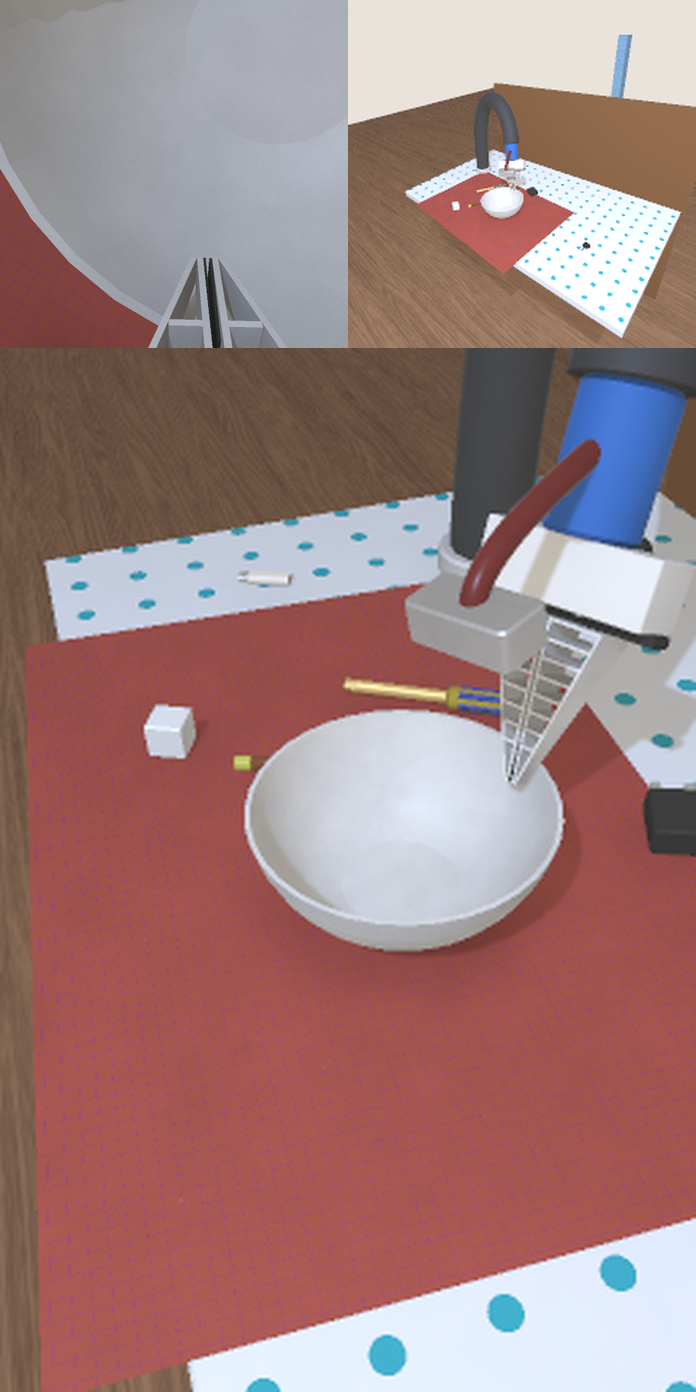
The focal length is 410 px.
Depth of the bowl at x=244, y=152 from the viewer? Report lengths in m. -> Approximately 0.16 m.
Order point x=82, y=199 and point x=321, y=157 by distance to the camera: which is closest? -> Point x=82, y=199.
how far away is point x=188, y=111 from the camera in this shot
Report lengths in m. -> Approximately 0.16 m.
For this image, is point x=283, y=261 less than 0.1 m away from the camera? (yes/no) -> No.
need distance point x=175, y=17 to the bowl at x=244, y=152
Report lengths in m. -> Approximately 0.06 m.
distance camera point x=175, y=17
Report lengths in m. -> Approximately 0.16 m.
